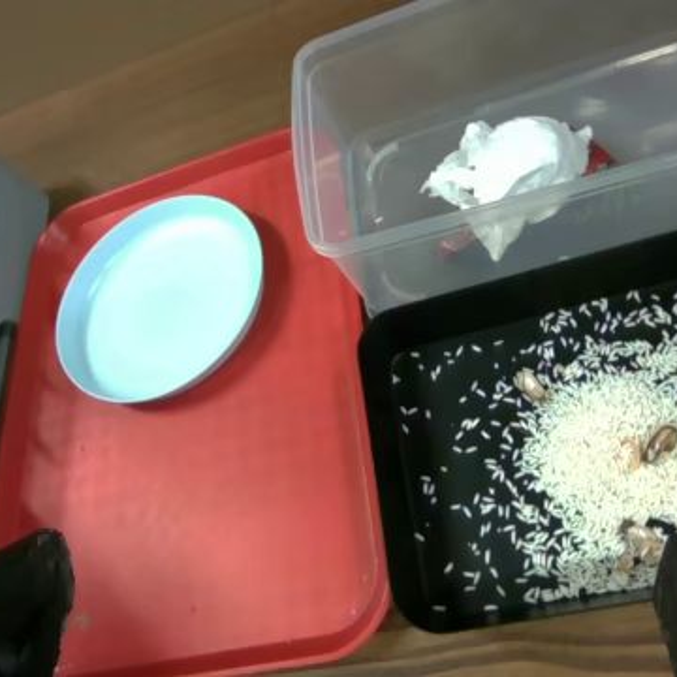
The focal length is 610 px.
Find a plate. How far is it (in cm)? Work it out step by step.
Pixel: (162, 298)
Opposite edges: (77, 385), (245, 216)
Size in pixels = √((245 − 77)² + (385 − 216)²) = 238 px
Physical size ≈ 18.2 cm
Distance from the camera = focal length × physical size / size in pixels = 610 × 18.2 / 238 = 46.6 cm
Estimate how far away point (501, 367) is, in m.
0.383
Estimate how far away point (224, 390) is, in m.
0.440
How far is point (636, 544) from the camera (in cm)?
31.7
